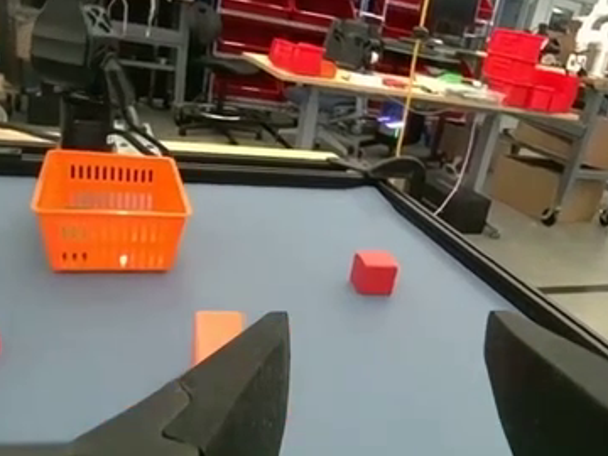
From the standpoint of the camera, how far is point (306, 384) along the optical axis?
0.351 m

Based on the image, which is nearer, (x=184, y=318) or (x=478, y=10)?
(x=184, y=318)

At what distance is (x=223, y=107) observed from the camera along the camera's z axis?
3.502 m

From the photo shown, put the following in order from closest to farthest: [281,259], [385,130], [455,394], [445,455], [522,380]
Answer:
1. [522,380]
2. [445,455]
3. [455,394]
4. [281,259]
5. [385,130]

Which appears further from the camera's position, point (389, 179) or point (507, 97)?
point (507, 97)

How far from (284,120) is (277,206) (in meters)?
2.980

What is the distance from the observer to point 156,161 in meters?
0.543

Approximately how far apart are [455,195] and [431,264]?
238.1cm

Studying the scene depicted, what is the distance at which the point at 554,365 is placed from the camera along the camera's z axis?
7.7 cm

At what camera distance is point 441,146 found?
360.7 cm

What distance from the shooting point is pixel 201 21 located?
339.7 cm

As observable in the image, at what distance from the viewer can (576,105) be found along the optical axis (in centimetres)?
293.4

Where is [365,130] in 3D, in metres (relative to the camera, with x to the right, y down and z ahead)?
(0.394, -0.612, 3.443)

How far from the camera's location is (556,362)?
78 mm

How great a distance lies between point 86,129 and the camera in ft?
1.968

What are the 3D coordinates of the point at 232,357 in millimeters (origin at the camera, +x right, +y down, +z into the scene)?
(-11, 19, 83)

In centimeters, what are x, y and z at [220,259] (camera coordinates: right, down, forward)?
(-7.4, 2.8, 49.1)

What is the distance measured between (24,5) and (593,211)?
3.601 metres

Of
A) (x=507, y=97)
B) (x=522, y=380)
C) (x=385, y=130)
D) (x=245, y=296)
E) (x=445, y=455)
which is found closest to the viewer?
(x=522, y=380)

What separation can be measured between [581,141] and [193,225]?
2939 mm

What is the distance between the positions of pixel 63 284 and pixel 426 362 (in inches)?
10.81

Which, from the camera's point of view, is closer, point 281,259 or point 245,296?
point 245,296

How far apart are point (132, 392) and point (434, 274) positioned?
1.029 feet
